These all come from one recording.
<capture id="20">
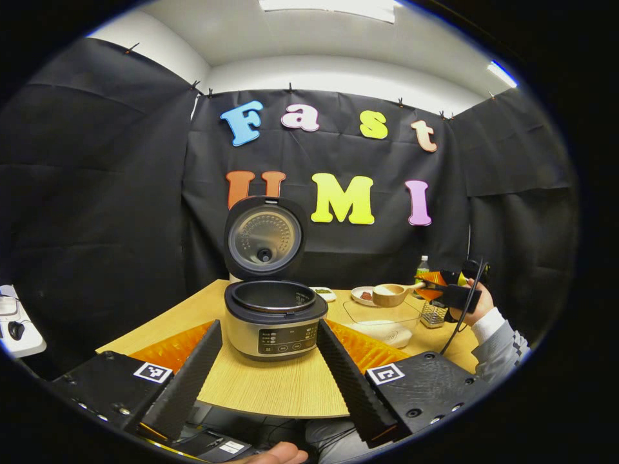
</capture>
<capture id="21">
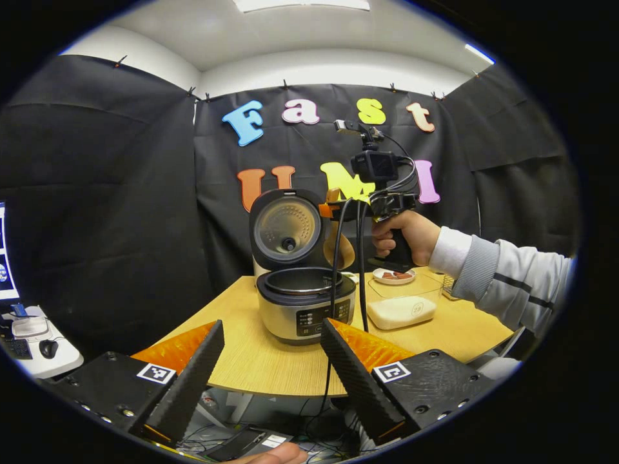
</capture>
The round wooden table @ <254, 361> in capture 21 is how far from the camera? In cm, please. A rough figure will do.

33

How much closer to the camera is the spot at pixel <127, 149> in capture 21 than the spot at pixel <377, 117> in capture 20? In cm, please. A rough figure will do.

51

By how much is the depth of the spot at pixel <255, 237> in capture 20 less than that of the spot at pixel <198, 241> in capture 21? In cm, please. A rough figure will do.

48

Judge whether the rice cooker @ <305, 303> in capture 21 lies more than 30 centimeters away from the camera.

yes

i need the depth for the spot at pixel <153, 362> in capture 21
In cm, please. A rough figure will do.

6

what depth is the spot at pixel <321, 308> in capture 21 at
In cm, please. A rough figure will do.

38

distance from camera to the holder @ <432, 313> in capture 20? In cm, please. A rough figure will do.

52

